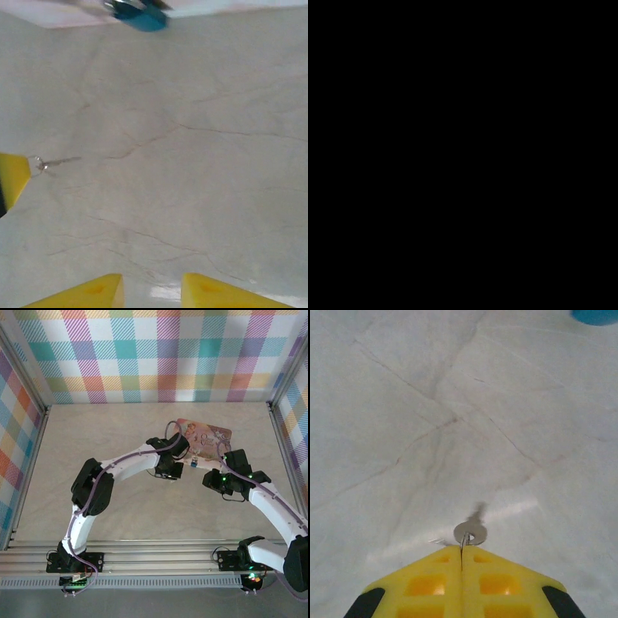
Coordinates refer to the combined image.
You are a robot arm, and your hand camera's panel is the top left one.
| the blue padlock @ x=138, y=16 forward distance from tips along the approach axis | 4.4 in. |
